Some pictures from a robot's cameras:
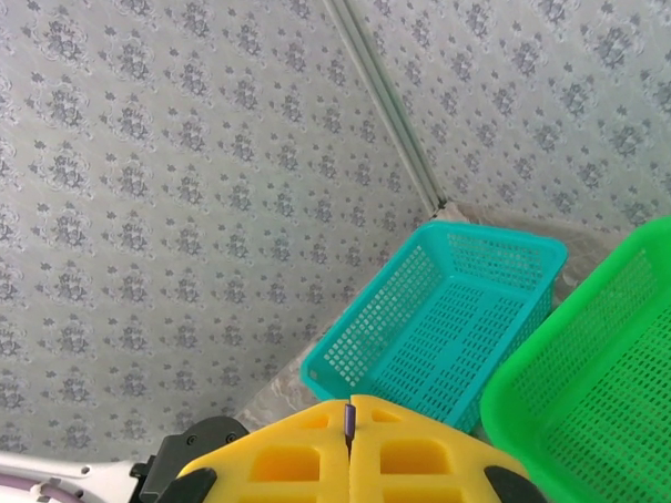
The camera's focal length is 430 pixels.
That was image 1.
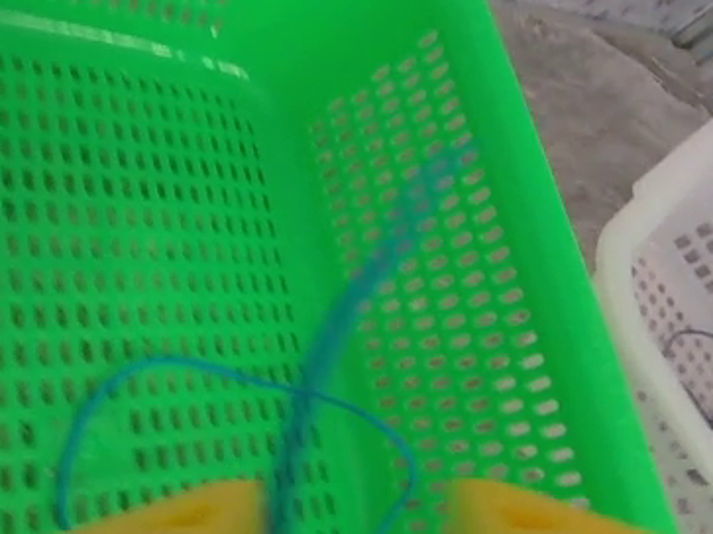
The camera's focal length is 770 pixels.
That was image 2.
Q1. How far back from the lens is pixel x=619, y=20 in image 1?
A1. Seen from the camera, pixel x=619, y=20 in image 1 lies at a depth of 0.472m.

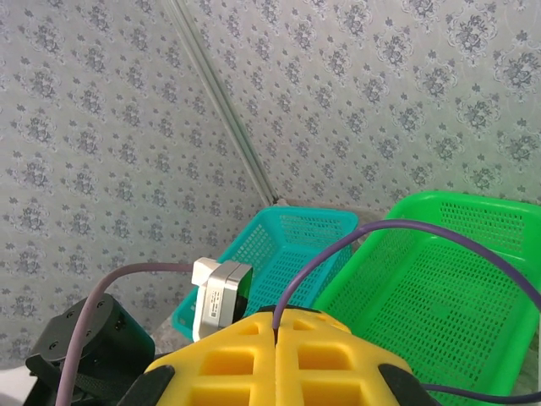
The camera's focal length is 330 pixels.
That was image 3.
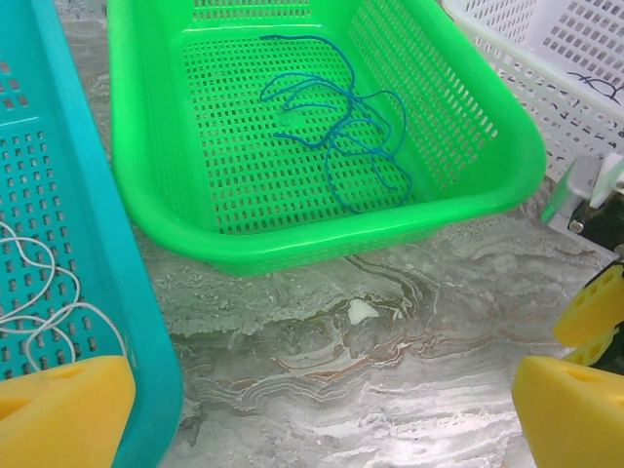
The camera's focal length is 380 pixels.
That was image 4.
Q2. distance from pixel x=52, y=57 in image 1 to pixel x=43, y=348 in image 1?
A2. As the crow flies, pixel x=52, y=57 in image 1 to pixel x=43, y=348 in image 1 is 0.420m.

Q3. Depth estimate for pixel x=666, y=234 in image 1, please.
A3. Relative to the camera, pixel x=666, y=234 in image 1 sits at a depth of 0.517m.

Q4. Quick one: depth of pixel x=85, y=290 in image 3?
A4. Measured from the camera, pixel x=85, y=290 in image 3 is 0.720m away.

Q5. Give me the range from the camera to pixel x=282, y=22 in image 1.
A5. From the lens, pixel x=282, y=22 in image 1 is about 0.733m away.

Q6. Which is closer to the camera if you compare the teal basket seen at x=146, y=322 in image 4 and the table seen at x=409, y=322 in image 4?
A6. Of the teal basket seen at x=146, y=322 in image 4 and the table seen at x=409, y=322 in image 4, nearest the camera position is the teal basket.

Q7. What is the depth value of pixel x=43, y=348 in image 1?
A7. Pixel x=43, y=348 in image 1 is at a depth of 0.659m.

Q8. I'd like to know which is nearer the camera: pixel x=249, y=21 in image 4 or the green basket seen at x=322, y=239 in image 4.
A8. Between pixel x=249, y=21 in image 4 and the green basket seen at x=322, y=239 in image 4, the one more in the foreground is the green basket seen at x=322, y=239 in image 4.

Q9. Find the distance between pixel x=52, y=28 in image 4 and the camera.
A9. The picture puts pixel x=52, y=28 in image 4 at a depth of 0.237m.

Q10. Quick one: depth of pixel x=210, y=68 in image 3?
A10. The camera is separated from pixel x=210, y=68 in image 3 by 0.857m.

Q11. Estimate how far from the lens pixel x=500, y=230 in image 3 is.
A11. From the lens, pixel x=500, y=230 in image 3 is about 0.555m away.

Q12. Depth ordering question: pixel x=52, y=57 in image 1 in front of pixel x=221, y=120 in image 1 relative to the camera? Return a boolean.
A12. true

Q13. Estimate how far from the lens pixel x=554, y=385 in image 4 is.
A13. The distance from the camera to pixel x=554, y=385 in image 4 is 0.078m.

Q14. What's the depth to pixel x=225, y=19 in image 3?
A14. Pixel x=225, y=19 in image 3 sits 0.736m from the camera.

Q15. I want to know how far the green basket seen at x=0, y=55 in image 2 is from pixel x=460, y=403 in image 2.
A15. A straight line from the green basket seen at x=0, y=55 in image 2 to pixel x=460, y=403 in image 2 would be 0.197m long.

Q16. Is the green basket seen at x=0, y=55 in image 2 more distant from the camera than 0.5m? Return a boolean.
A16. false

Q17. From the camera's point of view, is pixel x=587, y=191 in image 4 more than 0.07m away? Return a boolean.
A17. true

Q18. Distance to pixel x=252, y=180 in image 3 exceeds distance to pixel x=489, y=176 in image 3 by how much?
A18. The additional distance from the camera to pixel x=252, y=180 in image 3, beyond pixel x=489, y=176 in image 3, is 0.436m.

